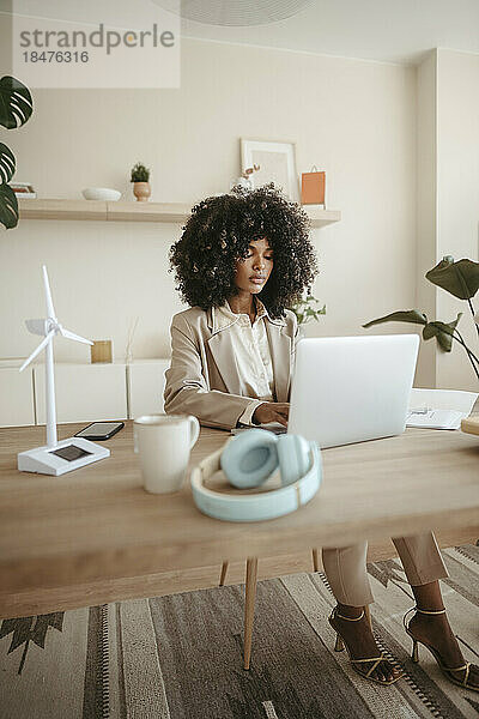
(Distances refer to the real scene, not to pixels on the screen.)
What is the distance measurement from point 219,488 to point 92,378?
244 cm

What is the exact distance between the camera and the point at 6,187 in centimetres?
282

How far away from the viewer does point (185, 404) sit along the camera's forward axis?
1.60 meters

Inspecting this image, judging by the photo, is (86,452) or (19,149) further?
(19,149)

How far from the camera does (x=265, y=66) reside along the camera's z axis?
381cm

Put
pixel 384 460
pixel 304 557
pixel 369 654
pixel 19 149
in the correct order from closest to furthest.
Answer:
pixel 384 460 < pixel 369 654 < pixel 304 557 < pixel 19 149

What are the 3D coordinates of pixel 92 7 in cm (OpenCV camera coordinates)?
(-80, -191, 329)

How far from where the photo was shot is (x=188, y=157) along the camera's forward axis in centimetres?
372

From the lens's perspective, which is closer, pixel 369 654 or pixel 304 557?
pixel 369 654

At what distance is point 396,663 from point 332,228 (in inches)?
115

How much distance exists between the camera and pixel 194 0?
1673 mm

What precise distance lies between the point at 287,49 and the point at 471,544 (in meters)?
3.12

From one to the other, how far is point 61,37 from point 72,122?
1.54 ft

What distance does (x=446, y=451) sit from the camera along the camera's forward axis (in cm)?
117

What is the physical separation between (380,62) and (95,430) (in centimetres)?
360

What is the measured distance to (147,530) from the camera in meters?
0.79

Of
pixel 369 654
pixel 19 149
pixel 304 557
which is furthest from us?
pixel 19 149

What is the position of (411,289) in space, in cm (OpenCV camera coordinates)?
(119, -48, 418)

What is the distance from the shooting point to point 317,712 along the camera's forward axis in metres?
1.42

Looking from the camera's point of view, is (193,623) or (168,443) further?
(193,623)

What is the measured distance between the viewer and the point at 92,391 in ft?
10.6

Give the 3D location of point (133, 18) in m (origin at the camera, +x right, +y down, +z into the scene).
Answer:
(-0.60, -1.92, 3.40)

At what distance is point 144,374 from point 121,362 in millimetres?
185
